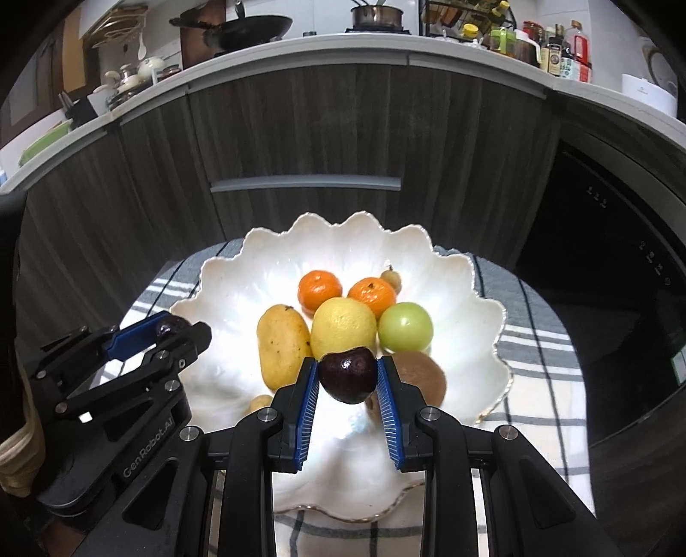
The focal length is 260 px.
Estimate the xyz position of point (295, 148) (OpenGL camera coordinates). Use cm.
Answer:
(-13.6, 38.2, -60.6)

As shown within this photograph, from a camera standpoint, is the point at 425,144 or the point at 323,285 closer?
the point at 323,285

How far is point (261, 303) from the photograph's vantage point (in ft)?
0.886

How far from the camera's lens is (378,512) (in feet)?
0.333

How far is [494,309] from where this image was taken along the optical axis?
0.628 feet

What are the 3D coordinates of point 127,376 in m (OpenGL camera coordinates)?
(-0.097, -0.036, -0.082)

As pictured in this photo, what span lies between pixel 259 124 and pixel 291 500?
741 millimetres

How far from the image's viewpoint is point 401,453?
2.46 inches

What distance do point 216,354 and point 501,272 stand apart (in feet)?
1.171

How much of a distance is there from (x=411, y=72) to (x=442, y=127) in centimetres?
15.6

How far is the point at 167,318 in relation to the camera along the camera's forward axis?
0.141 m

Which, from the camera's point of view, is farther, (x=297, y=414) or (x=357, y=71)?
(x=357, y=71)

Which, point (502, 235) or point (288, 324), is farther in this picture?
point (502, 235)

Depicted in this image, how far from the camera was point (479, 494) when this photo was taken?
0.141 metres

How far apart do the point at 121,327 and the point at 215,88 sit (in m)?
0.622

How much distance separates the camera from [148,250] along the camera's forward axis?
2.820ft

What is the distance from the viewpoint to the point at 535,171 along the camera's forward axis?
51.9cm

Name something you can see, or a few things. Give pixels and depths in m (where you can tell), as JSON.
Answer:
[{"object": "white scalloped bowl", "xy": [240, 274], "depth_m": 0.261}, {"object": "kiwi", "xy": [422, 377], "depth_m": 0.169}, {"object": "dark plum", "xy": [348, 375], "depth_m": 0.109}, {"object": "small brown fruit", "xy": [260, 403]}]
